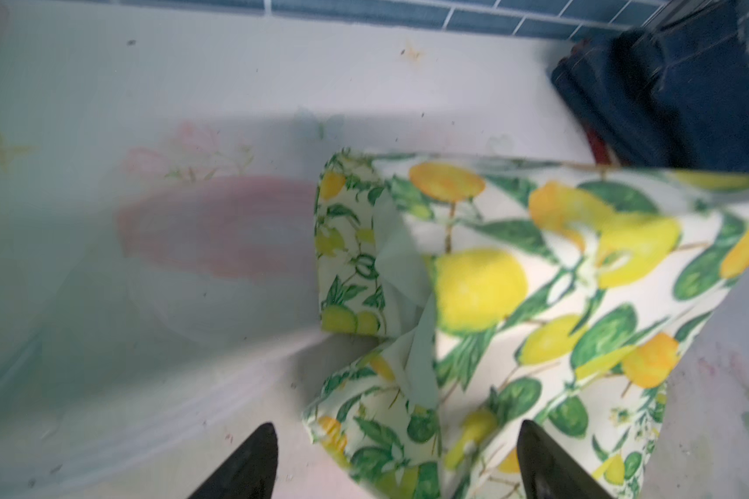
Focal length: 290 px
If the camera swivels sideways, in which direction, right or left, is the denim at pixel (658, 88) lost before it is ever centred?
left
Which side border of the image, right or left, has less space between it and the cloth at pixel (544, 288)?
right
